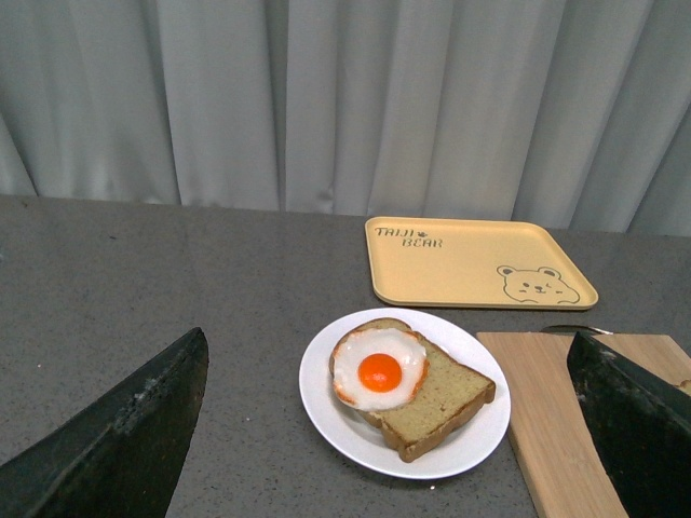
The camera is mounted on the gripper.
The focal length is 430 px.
Tell me which of the plate at (346, 426) and point (116, 435) is more distant from the lens.
Answer: plate at (346, 426)
Measure how far point (411, 283) and the plate at (346, 426) are from each other. [inches] Number only.
Answer: 10.5
Depth comparison between point (677, 153) and point (510, 389): which is farther?
Answer: point (677, 153)
What's the depth of point (646, 130) in this frame? [inches] Number only.
Answer: 27.0
